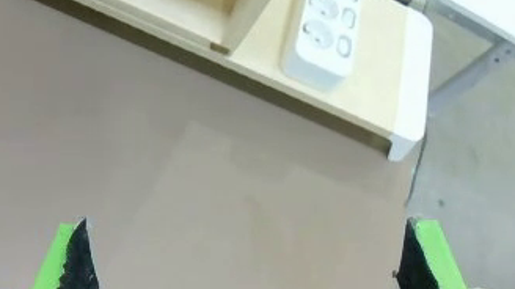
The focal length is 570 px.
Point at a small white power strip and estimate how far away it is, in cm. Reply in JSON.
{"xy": [321, 44], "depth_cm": 60.2}
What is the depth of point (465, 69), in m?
1.177
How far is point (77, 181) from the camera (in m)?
0.540
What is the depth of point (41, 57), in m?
0.585
